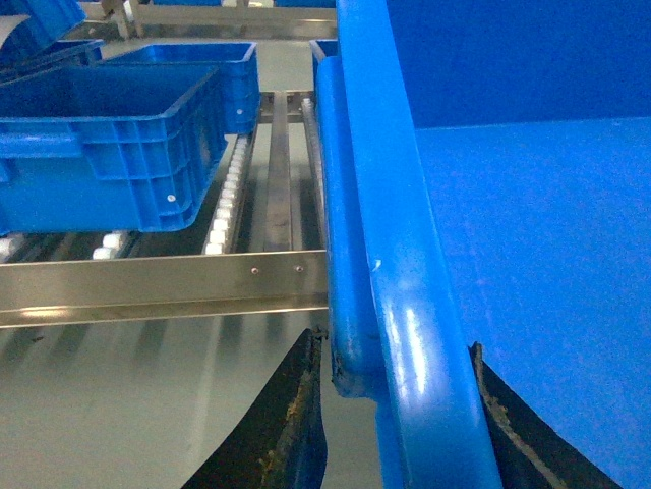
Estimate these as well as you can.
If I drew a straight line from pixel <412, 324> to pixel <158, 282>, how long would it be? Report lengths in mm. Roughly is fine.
534 millimetres.

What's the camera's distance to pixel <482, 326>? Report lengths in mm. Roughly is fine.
239 millimetres.

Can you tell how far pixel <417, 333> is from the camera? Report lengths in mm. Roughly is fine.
74 millimetres.

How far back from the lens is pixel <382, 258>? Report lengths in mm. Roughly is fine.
80 millimetres.

